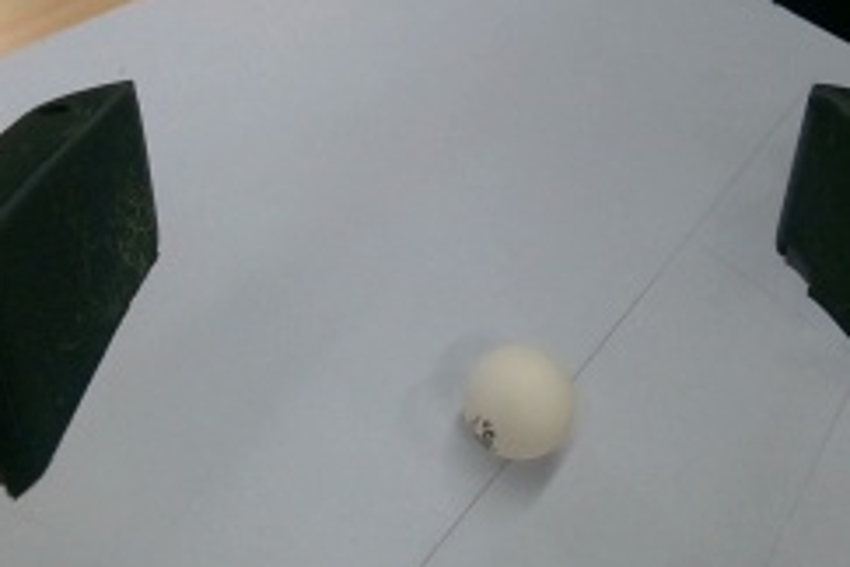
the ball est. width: 39 mm
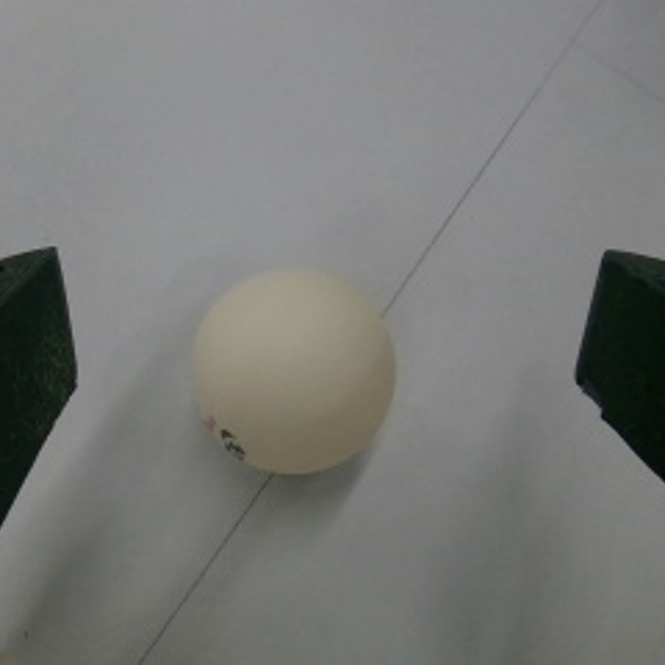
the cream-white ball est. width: 36 mm
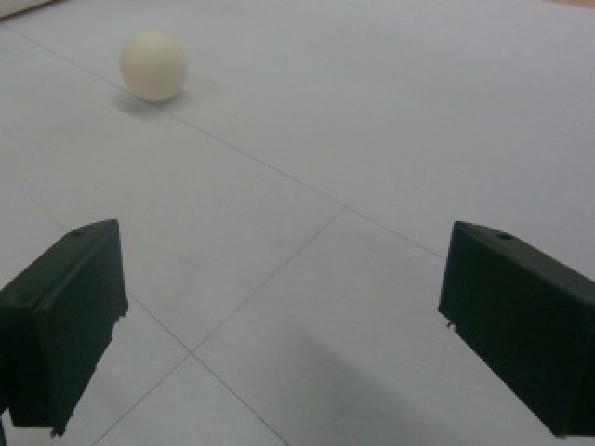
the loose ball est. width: 38 mm
